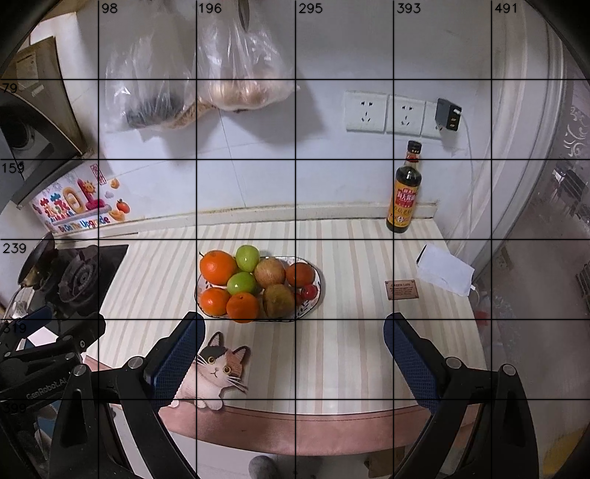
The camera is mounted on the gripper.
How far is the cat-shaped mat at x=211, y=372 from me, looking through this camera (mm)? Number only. 383
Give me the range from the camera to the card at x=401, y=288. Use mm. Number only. 463
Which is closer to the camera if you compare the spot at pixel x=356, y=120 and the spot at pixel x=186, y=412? spot at pixel x=186, y=412
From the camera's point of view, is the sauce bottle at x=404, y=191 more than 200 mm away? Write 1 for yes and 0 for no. 1
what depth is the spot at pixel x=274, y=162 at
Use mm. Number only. 514
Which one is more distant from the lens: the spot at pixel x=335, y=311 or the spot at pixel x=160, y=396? spot at pixel x=335, y=311
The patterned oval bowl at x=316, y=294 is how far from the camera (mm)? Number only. 448
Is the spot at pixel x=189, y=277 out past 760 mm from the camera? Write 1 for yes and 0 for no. 0
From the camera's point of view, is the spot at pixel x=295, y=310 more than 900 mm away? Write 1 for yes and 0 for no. 0
